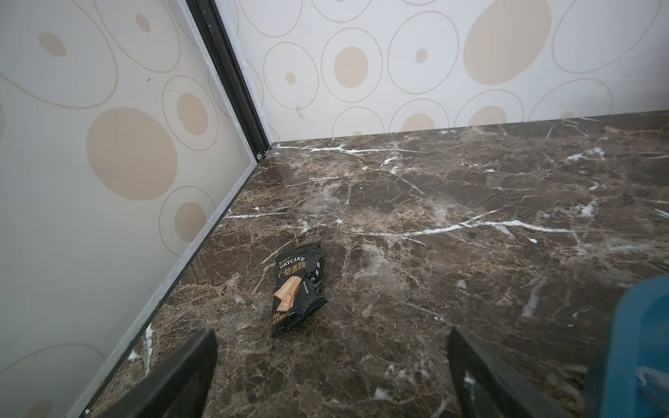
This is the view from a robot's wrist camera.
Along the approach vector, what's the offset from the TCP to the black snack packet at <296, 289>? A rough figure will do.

around 0.09 m

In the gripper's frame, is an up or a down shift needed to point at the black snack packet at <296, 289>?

down

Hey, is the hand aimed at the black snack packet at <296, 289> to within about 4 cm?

no

